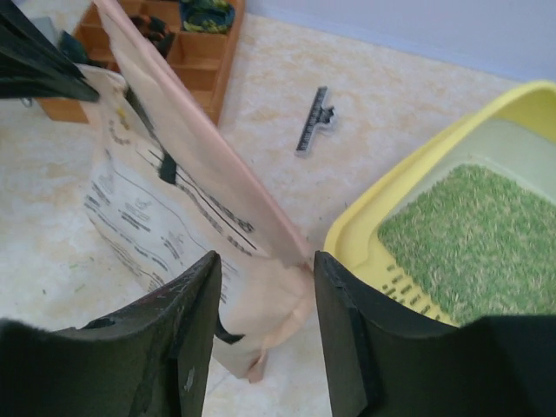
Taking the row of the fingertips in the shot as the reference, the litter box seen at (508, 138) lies above it.
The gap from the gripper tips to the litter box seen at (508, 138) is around 44.7 centimeters.
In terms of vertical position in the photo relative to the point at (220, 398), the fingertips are further up.
